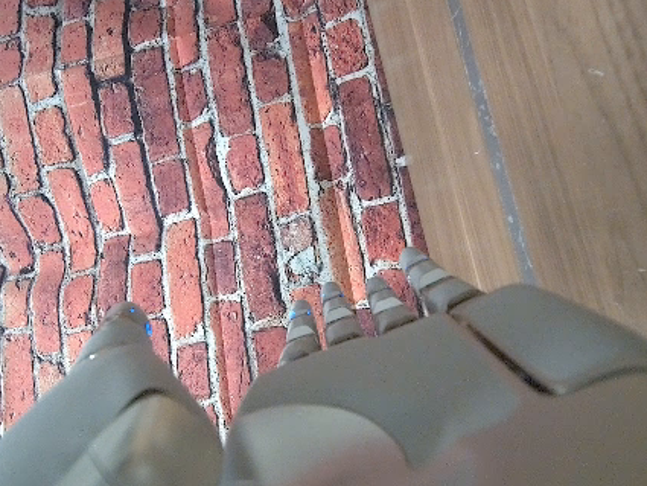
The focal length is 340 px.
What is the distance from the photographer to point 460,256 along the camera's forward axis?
38.6 cm

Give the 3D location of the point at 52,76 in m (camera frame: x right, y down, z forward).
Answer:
(-0.493, -0.276, 0.593)

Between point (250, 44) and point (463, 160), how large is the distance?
0.449m

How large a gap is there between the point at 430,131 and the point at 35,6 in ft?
2.579

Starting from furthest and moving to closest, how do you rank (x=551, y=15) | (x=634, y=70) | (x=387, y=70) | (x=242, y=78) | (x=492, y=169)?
1. (x=242, y=78)
2. (x=387, y=70)
3. (x=492, y=169)
4. (x=551, y=15)
5. (x=634, y=70)

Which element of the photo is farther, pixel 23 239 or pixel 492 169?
pixel 23 239

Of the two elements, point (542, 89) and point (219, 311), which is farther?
point (219, 311)

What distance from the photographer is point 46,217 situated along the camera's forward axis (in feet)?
1.976

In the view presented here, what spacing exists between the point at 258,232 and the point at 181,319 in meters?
0.185

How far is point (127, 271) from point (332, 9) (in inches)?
21.40

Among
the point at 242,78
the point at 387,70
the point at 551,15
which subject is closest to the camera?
the point at 551,15

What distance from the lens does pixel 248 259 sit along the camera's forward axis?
549 millimetres

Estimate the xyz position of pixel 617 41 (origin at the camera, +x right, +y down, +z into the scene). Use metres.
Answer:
(0.118, -0.074, 0.149)

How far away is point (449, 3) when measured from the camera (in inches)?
11.33

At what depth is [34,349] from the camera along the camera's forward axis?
57.2cm

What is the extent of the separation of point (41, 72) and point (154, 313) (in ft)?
1.503

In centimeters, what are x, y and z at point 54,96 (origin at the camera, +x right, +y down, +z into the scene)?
(-49.0, -24.3, 59.1)

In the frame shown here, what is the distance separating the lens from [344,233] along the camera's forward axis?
1.787 ft

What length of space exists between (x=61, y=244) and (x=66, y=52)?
325 millimetres

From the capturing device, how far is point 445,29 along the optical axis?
1.003 ft

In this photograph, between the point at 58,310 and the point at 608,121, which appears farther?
the point at 58,310

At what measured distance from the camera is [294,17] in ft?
1.978

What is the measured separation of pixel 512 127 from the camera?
9.26 inches
